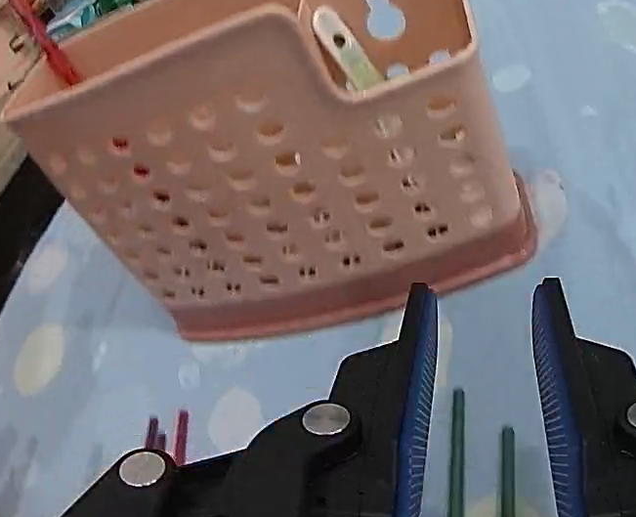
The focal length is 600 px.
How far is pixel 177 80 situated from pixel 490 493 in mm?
172

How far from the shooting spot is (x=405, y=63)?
242mm

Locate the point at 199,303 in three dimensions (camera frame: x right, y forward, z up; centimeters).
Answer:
(-5.7, 28.5, -2.2)

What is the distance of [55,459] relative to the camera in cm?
30.7

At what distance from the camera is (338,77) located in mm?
205

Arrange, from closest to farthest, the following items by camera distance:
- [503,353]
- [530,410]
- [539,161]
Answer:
[530,410], [503,353], [539,161]

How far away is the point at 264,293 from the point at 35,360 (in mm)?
201

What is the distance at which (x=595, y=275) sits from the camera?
22.6 centimetres

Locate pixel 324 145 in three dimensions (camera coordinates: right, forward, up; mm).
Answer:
(2, 207, 39)

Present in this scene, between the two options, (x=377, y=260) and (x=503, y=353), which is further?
(x=377, y=260)

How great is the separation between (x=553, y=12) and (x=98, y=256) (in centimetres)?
34.9

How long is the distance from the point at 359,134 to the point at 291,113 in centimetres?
2.4

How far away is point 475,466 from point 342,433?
14.3cm

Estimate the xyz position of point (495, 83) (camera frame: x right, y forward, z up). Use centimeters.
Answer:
(10.2, 33.1, 10.2)

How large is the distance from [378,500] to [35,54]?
0.836 metres

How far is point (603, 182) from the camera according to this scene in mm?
252

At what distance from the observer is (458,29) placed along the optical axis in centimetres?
22.0

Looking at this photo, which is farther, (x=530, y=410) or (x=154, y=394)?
(x=154, y=394)

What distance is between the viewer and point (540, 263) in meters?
0.243

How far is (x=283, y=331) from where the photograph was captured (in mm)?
283

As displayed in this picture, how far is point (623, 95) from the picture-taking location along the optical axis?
10.96 inches

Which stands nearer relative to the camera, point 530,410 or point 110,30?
point 530,410

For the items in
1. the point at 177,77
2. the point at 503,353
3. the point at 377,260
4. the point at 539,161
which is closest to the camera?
the point at 177,77
